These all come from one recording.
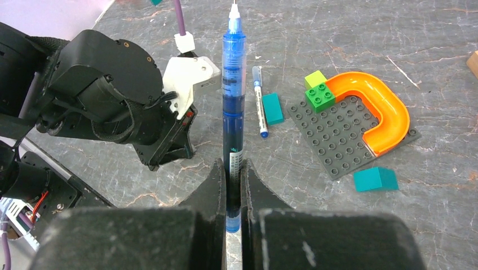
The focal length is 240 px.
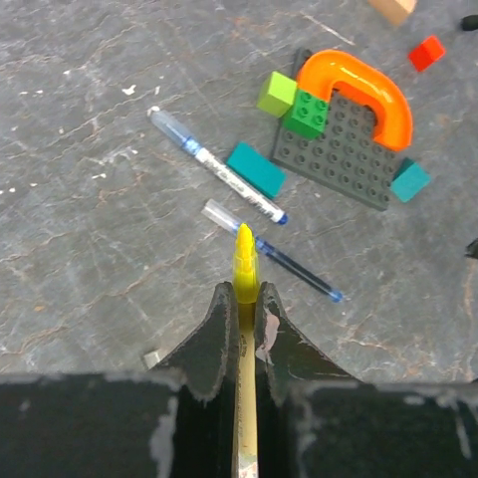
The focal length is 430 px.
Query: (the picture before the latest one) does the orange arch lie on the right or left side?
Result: right
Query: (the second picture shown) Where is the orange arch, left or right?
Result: right
